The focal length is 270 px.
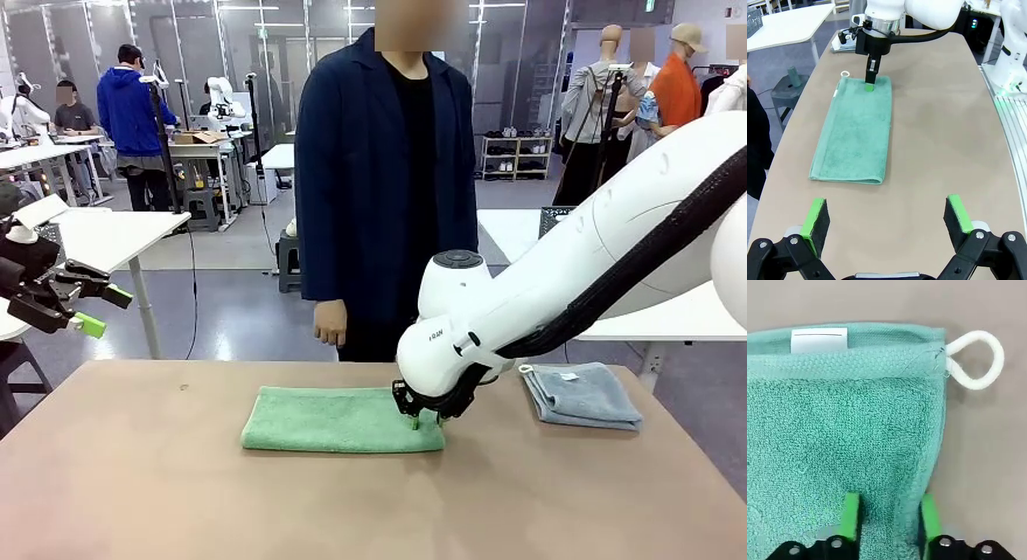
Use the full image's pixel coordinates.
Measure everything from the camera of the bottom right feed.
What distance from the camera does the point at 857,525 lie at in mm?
115

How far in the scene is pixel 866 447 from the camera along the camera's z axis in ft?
0.44

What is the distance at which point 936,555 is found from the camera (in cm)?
8.9

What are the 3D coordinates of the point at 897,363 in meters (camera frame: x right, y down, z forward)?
(0.005, -0.027, 0.127)

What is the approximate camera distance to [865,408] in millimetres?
133

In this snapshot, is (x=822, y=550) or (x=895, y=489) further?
(x=895, y=489)

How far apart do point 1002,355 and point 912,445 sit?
68 millimetres

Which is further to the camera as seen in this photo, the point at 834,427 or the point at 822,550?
the point at 834,427

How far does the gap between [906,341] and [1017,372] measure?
65mm

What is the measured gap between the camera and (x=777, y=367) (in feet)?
0.43

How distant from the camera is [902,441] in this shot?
134 mm

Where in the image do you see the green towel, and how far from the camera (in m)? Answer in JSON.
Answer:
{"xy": [787, 451], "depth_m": 0.139}

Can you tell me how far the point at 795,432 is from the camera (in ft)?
0.45

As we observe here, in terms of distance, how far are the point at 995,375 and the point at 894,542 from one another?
4.18 inches

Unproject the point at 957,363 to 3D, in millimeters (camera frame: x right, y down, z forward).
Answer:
(36, -29, 131)

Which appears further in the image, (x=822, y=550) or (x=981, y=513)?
(x=981, y=513)

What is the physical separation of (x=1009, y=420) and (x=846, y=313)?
0.11m

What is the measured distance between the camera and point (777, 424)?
137mm
